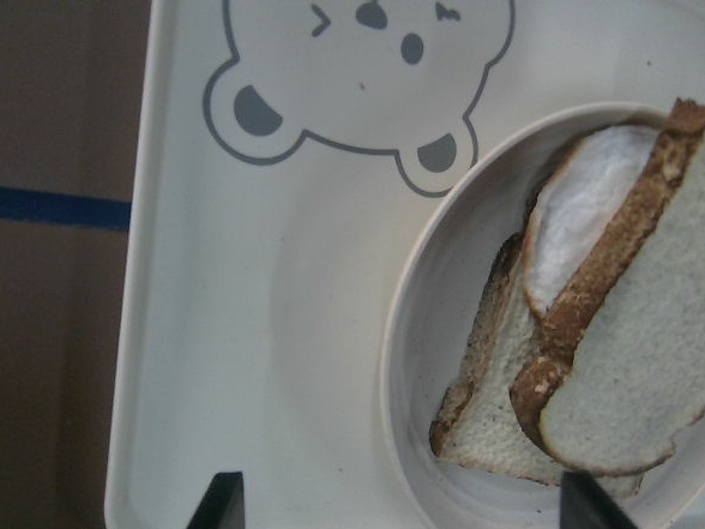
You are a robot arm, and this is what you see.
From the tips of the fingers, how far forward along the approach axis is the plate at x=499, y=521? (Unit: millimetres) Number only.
96

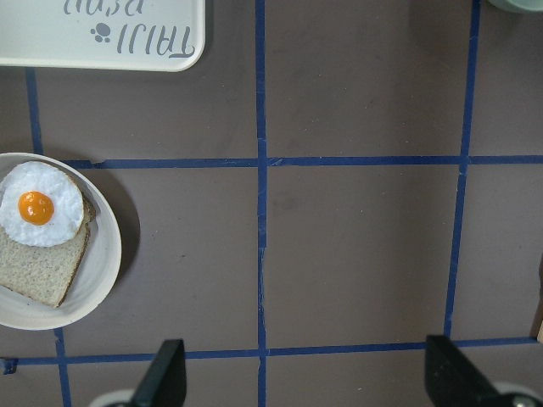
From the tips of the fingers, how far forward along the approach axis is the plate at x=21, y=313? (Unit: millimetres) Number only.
282

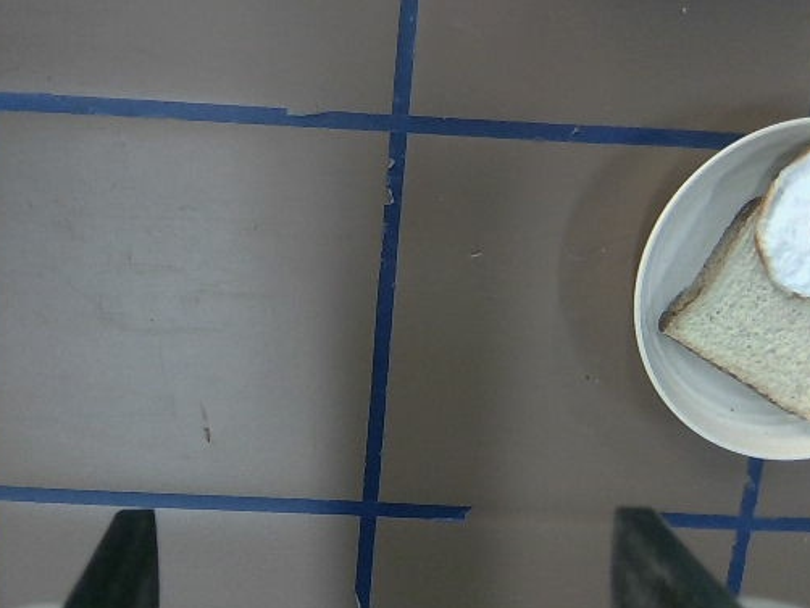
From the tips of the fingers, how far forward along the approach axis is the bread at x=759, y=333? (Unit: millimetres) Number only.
275

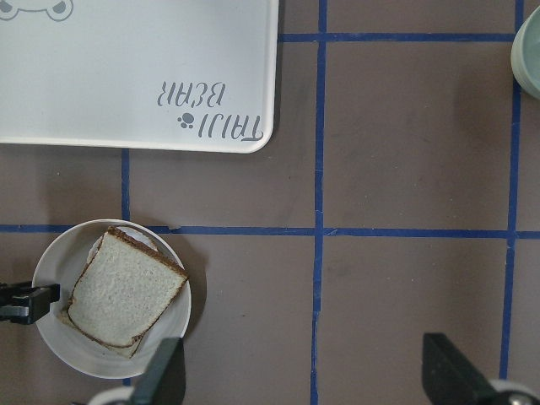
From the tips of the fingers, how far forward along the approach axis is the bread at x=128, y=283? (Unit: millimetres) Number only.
293

